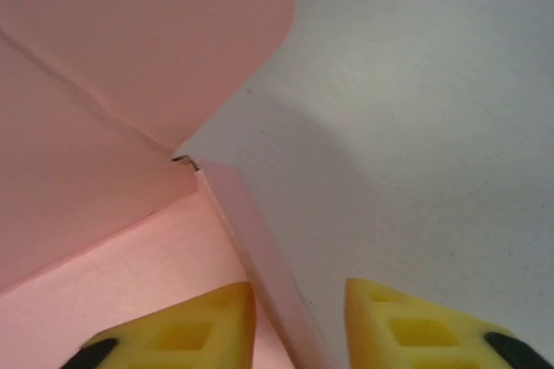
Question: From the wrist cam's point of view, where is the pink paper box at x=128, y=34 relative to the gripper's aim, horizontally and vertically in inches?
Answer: left 2.0 inches, up 2.3 inches

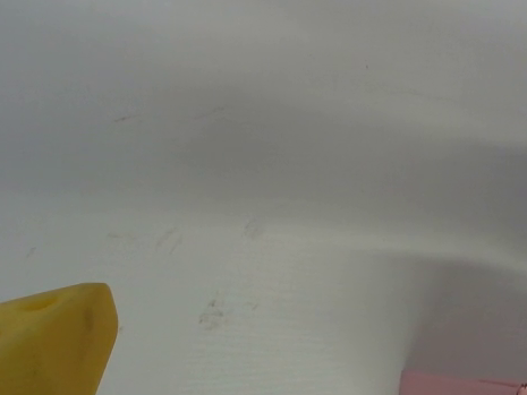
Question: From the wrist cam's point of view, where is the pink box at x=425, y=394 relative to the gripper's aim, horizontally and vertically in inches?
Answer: right 1.8 inches, down 5.8 inches

